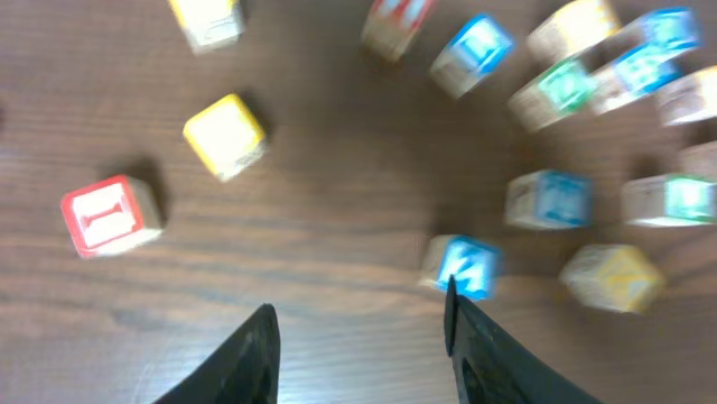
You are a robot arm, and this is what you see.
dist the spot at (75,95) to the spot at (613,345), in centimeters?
They're about 37.7 cm apart.
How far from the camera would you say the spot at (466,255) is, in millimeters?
Its depth is about 205 mm.
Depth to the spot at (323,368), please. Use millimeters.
Depth: 214 mm.
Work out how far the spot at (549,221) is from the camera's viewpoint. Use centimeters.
Roughly 21.5 cm.
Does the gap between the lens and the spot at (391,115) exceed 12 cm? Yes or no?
yes
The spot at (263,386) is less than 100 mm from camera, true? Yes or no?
yes
